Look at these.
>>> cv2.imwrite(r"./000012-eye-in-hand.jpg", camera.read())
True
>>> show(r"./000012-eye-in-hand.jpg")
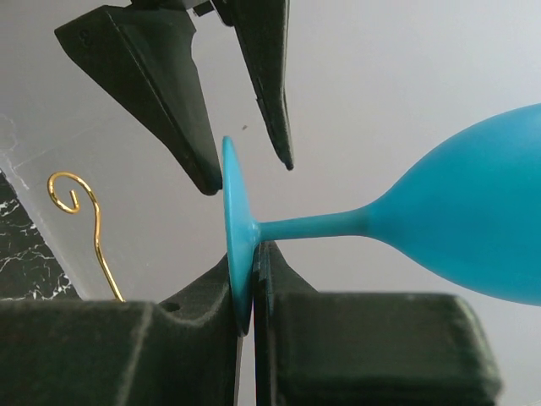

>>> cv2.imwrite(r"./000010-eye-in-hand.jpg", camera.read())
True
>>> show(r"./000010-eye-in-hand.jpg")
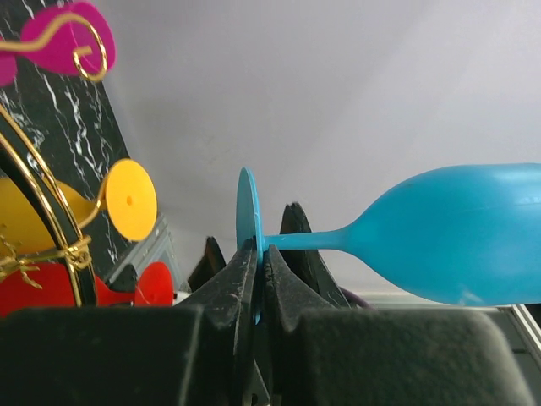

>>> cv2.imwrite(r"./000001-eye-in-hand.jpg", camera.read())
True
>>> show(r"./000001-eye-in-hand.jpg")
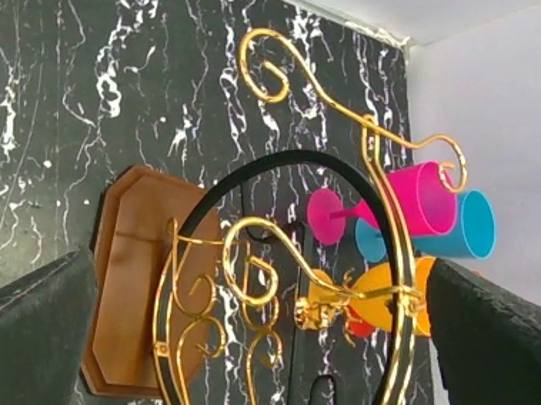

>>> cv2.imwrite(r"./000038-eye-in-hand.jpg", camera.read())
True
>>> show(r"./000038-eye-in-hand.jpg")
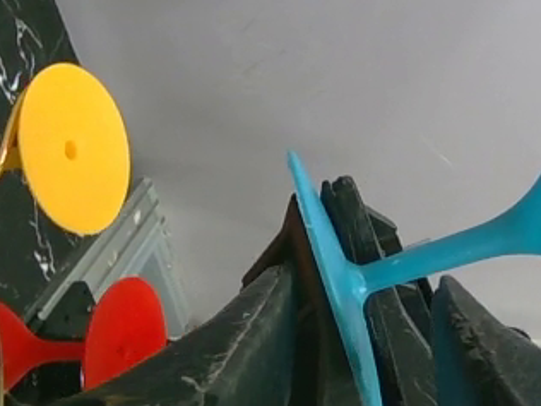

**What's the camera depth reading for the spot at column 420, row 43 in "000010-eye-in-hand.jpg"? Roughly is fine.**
23 inches.

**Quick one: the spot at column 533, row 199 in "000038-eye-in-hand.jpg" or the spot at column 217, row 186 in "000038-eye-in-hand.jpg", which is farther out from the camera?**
The spot at column 217, row 186 in "000038-eye-in-hand.jpg".

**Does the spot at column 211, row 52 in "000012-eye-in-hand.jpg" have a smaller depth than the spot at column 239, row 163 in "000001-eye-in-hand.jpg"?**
Yes.

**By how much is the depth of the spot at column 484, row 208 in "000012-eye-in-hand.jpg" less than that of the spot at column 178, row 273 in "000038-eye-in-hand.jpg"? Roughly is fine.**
35 inches.

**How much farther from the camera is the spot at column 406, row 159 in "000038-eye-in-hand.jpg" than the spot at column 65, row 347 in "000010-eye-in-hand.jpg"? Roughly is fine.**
30 inches.

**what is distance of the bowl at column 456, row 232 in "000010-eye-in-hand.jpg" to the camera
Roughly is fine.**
6 inches.

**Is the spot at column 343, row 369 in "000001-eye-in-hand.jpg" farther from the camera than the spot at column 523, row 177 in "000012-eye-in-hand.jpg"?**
Yes.

